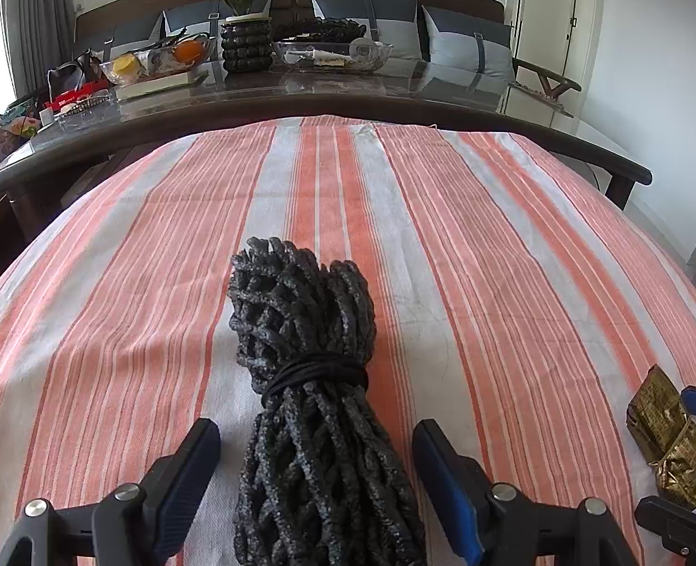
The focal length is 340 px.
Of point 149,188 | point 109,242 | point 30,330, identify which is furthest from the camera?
point 149,188

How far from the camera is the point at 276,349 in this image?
9.7 cm

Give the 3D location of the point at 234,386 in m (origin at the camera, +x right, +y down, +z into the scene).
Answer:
(-0.045, 0.041, 0.125)

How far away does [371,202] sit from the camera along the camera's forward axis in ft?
0.770

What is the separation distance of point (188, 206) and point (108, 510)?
0.209 m

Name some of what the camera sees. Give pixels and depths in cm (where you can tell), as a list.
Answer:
- dark glossy table [375, 93]: 41.5 cm
- wrapper [669, 442]

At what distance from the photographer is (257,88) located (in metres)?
0.428

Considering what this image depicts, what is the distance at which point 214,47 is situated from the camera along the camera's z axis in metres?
0.555

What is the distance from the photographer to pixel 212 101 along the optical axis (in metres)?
0.375

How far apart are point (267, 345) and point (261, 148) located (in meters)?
0.256

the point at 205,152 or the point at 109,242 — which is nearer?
the point at 109,242

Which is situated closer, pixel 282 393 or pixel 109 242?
pixel 282 393

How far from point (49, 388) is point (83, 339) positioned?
32 millimetres

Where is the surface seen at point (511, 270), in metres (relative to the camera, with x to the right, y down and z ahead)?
(0.102, -0.011, 0.195)

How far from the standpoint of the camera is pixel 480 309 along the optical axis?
167mm

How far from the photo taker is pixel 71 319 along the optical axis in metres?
0.137

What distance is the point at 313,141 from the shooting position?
316 millimetres

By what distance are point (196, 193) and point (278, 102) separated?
0.223 meters
